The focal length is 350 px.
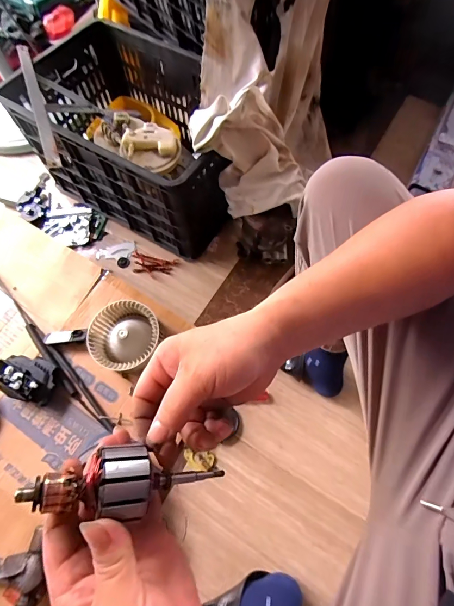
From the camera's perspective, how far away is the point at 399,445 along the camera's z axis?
1.181 feet

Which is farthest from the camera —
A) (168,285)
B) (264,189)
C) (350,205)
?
(168,285)

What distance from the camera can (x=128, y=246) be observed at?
906mm

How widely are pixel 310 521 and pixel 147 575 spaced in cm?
52.3

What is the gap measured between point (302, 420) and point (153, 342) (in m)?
0.35

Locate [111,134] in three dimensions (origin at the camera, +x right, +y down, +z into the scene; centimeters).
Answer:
(-24.2, -35.6, 72.8)

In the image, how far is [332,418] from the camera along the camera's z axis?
0.73m

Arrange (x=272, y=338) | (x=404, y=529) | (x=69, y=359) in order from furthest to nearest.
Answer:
1. (x=69, y=359)
2. (x=404, y=529)
3. (x=272, y=338)

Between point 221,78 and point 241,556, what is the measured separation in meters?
0.94

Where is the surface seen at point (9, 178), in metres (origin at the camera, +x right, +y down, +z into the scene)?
(-0.626, -0.361, 1.015)

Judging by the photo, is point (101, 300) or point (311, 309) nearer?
point (311, 309)

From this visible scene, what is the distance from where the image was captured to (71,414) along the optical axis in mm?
744

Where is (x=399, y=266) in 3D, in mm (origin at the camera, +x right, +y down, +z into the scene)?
(146, -31, 288)

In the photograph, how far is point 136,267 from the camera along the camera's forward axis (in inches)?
34.45

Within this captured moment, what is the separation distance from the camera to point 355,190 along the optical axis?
15.52 inches

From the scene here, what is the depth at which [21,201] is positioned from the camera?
93.2 centimetres

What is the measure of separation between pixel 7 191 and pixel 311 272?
1.01 meters

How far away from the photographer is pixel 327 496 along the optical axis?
0.68m

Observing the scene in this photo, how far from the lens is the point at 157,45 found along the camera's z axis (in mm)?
776

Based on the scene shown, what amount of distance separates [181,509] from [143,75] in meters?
1.02

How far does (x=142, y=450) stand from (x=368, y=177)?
366mm

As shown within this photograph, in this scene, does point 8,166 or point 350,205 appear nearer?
point 350,205

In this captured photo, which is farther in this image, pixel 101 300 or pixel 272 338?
pixel 101 300
